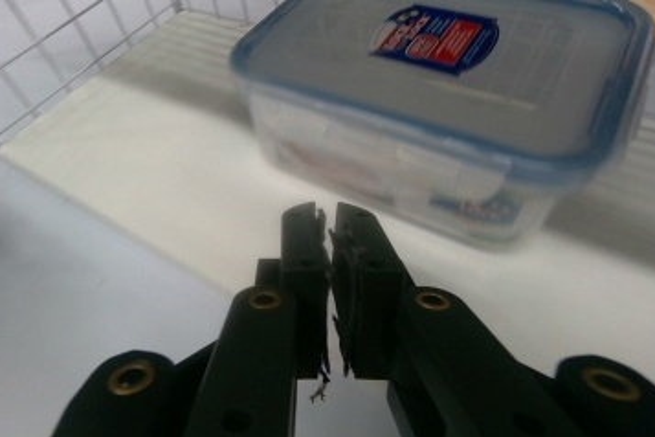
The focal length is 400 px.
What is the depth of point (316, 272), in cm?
7.4
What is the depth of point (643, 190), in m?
0.15
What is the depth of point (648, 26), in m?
0.12
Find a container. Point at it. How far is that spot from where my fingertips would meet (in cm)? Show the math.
Where the fingertips would meet: at (317, 243), depth ≈ 11.2 cm
Container: at (452, 107), depth ≈ 11.7 cm
Ahead = object depth - fingertip depth = 11.7 - 11.2 = 0.5 cm
Right of the fingertips ≈ 4.0 cm
Down from the fingertips ≈ -4.0 cm
Total distance = √(ahead² + right² + down²) = √(0.5² + 4.0² + (-4.0)²) = 5.7 cm
